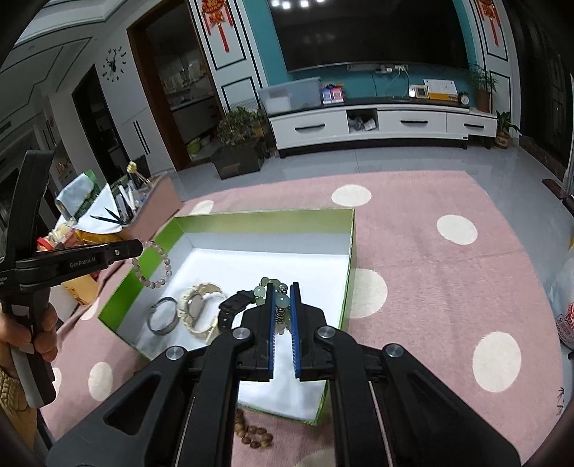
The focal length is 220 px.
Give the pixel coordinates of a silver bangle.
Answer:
(163, 316)

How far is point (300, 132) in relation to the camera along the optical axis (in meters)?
1.620

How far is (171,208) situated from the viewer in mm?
503

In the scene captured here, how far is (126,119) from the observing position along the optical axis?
2.049 metres

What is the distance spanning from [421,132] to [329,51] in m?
0.991

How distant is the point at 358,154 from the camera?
1.574 metres

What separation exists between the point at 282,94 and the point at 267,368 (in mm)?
1790

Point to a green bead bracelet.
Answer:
[282,300]

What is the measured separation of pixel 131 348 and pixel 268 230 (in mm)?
269

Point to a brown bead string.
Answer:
[251, 433]

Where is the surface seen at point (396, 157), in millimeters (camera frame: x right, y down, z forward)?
(836, -566, 1427)

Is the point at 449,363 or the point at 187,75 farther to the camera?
the point at 187,75

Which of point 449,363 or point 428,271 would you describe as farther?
point 428,271

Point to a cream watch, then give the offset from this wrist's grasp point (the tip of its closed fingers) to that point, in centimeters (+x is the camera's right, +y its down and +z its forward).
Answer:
(199, 305), offset (-10.7, 5.4, 12.3)

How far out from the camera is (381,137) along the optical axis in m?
1.502

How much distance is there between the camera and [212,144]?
10.305 feet

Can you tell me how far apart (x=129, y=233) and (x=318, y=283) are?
0.413 metres

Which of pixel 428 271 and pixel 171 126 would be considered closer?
pixel 428 271

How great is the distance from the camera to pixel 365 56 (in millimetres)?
1280

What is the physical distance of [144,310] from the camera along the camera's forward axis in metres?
0.262

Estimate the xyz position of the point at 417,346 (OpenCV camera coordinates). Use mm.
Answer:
(128, 109, 164)
